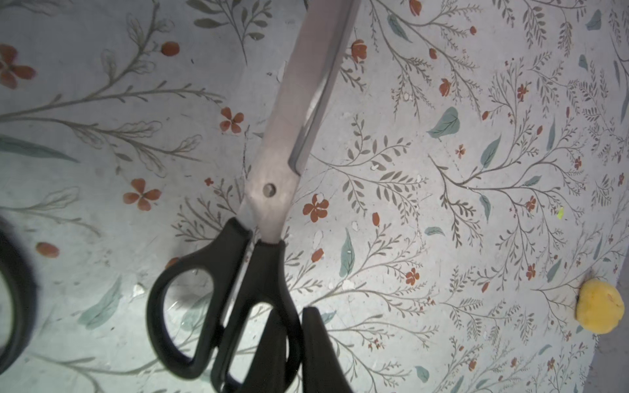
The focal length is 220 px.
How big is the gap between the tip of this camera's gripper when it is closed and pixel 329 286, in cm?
5.2

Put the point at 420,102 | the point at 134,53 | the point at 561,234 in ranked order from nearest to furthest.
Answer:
the point at 134,53 → the point at 420,102 → the point at 561,234

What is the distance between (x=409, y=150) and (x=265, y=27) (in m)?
0.11

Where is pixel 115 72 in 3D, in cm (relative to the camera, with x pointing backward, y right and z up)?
(-9.2, -7.8, 4.8)

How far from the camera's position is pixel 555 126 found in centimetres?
20.8

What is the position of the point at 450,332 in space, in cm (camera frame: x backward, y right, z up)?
(-19.6, 13.3, -11.6)

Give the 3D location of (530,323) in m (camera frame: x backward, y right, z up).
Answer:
(-0.242, 0.252, -0.133)

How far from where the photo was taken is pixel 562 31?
19.2 centimetres

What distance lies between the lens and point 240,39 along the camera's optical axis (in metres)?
0.11

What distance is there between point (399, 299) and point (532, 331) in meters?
0.21

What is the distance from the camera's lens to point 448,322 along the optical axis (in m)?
0.19

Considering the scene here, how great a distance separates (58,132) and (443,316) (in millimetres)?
271

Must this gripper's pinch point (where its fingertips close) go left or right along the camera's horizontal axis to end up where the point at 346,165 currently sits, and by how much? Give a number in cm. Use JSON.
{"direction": "right", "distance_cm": 2.6}

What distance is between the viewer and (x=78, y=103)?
90mm

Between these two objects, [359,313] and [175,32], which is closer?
[175,32]

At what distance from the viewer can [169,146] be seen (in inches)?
4.00

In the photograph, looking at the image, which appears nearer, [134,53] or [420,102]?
[134,53]

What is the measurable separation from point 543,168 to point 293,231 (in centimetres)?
25.4

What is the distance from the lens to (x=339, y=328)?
152 millimetres

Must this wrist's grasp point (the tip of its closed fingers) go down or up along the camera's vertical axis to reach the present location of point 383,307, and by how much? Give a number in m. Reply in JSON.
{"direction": "down", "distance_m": 0.028}

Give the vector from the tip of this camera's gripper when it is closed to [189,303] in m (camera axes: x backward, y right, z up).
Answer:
(-0.017, -0.058, -0.001)

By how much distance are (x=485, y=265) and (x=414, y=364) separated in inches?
4.07

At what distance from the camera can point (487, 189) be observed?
0.611ft

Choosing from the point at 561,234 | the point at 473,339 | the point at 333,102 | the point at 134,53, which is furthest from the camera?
the point at 561,234

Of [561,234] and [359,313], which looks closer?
[359,313]

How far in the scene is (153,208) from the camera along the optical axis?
4.02 inches

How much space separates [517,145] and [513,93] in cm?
4.2
